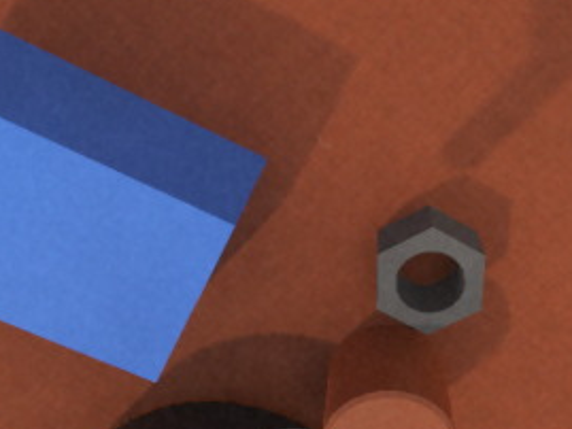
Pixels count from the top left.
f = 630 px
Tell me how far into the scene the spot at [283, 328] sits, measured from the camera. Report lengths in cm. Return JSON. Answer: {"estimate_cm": 17.7}
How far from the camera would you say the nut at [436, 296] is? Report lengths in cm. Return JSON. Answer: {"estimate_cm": 15.9}
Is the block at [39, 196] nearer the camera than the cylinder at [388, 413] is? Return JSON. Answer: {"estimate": true}
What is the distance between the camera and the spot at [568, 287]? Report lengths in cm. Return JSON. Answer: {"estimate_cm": 16.0}
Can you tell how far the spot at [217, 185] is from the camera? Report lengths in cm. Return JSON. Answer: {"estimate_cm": 13.3}
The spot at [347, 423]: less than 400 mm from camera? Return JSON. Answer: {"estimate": true}
